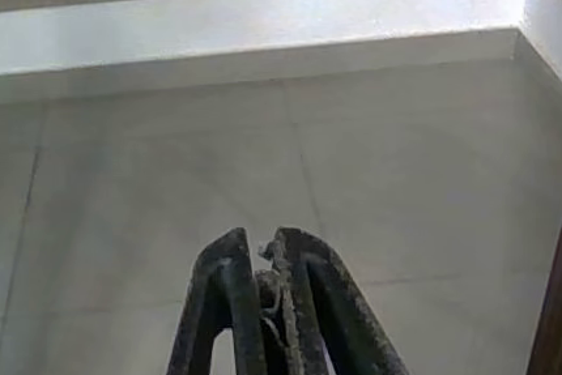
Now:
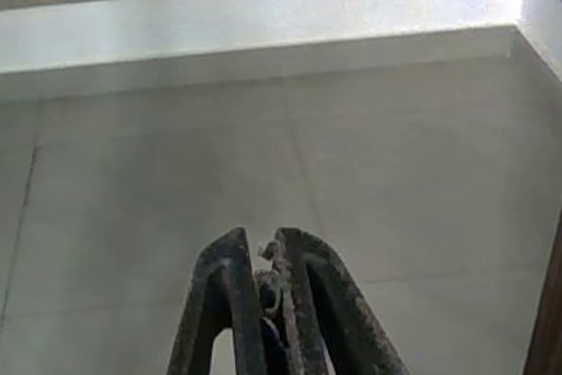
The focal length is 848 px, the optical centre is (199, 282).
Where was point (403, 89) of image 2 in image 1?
[405, 91]
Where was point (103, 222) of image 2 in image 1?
[105, 224]
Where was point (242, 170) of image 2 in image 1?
[244, 172]
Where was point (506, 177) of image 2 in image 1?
[508, 179]
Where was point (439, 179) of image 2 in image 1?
[441, 182]
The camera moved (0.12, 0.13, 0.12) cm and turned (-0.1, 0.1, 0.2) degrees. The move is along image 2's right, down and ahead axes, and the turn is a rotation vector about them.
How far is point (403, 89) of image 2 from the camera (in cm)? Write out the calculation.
Match in image 1: (405, 91)
Lens distortion: small
Without the rotation = (405, 91) rotated by (0.1, -0.1, -0.2) degrees = (403, 89)
Parallax in x = 403 - 403 = 0 px, too small to triangulate
Depth by eye: about 205.2 cm
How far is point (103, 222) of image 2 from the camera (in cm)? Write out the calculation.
Match in image 1: (105, 224)
Lens distortion: small
Without the rotation = (105, 224) rotated by (0.1, -0.1, -0.2) degrees = (103, 223)
Parallax in y = 223 - 222 = 1 px, too small to triangulate
Depth by eye: about 178.2 cm
